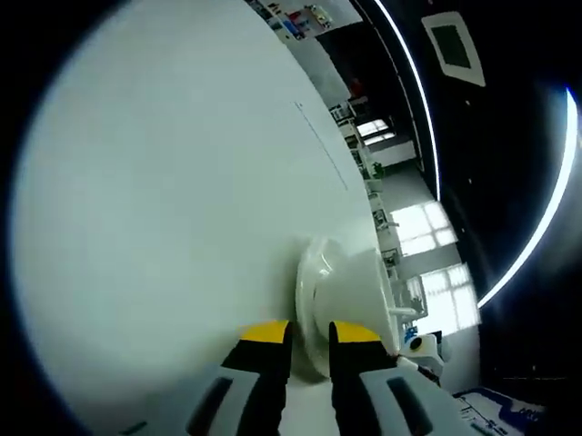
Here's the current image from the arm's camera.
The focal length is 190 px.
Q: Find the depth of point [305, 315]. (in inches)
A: approx. 5.4in
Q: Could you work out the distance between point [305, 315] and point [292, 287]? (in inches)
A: approx. 1.3in
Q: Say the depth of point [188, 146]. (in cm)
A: approx. 9.8cm
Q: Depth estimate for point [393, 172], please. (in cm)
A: approx. 597.0cm
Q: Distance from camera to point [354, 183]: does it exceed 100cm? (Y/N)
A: N
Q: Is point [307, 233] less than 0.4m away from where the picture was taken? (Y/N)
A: Y
